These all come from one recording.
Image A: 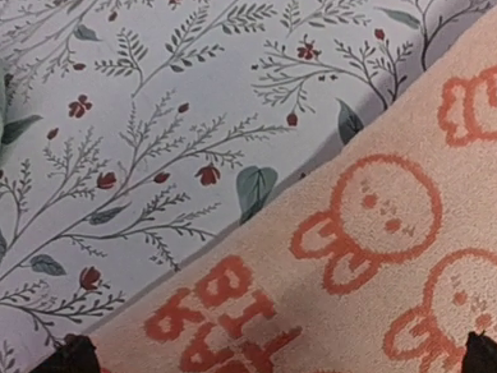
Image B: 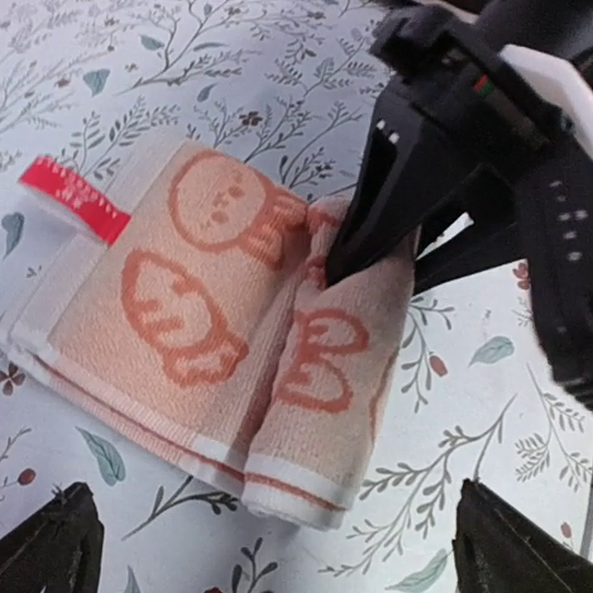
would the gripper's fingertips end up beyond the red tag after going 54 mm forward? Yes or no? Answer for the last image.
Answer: no
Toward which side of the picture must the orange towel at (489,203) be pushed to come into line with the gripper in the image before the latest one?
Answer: left
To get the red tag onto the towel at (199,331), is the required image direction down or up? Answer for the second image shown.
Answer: down
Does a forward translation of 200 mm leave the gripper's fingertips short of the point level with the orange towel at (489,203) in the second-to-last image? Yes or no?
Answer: no
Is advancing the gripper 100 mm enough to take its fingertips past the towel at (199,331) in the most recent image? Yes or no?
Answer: yes
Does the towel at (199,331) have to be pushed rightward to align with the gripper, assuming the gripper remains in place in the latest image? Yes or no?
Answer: yes
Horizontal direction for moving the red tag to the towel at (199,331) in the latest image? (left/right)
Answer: right
